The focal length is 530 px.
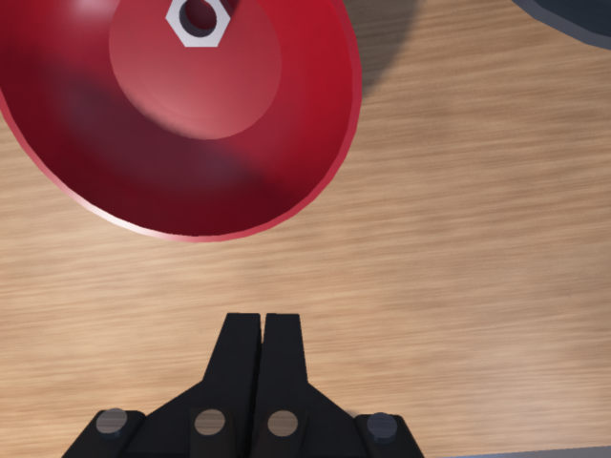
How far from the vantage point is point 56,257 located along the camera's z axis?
262mm

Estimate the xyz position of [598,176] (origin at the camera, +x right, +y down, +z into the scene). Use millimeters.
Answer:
(127, -23, 230)

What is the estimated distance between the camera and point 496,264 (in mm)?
260

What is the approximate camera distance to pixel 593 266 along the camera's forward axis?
26.0 centimetres

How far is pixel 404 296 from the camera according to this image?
0.273 meters

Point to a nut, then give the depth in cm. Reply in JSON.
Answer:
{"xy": [195, 32], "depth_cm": 18.8}

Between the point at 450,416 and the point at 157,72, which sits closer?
the point at 157,72

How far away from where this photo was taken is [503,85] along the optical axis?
20.7 cm

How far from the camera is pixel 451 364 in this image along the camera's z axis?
11.95 inches

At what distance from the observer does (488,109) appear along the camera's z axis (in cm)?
21.3

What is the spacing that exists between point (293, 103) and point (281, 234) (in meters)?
0.070

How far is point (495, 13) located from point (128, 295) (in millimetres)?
214

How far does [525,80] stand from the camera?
206 millimetres

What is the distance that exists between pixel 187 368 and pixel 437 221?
0.551ft

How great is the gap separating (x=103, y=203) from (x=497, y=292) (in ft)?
0.633

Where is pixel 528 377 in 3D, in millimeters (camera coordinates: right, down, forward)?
(130, 87, 309)

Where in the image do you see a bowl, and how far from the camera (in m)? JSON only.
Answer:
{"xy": [182, 109], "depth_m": 0.211}

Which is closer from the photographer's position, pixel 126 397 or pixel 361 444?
pixel 361 444

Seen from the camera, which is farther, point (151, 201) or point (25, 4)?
point (151, 201)
